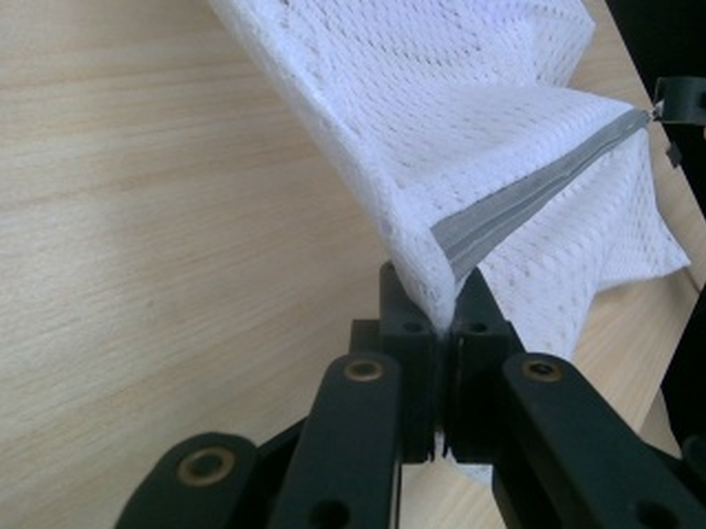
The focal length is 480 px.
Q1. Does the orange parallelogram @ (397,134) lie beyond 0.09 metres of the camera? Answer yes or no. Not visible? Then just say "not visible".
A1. not visible

